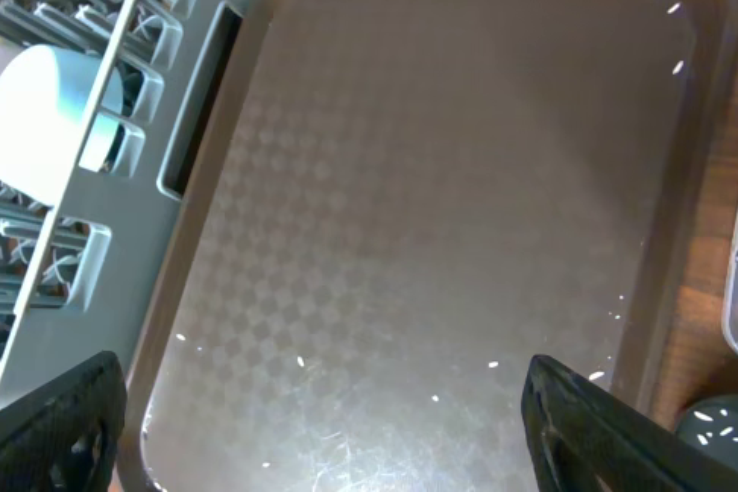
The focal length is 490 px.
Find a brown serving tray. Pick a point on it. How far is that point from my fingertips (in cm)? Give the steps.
Where the fingertips would meet: pixel (316, 397), depth: about 9.5 cm
Brown serving tray: pixel (438, 211), depth: about 29.1 cm
Ahead = object depth - fingertip depth = 29.1 - 9.5 = 19.6 cm
Right of the fingertips: about 7.1 cm
Down from the fingertips: about -3.7 cm
Straight-line distance = sqrt(ahead^2 + right^2 + down^2) = sqrt(19.6^2 + 7.1^2 + (-3.7)^2) = 21.2 cm
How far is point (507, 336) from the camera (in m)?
0.260
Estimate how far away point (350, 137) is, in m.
0.327
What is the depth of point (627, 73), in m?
0.261
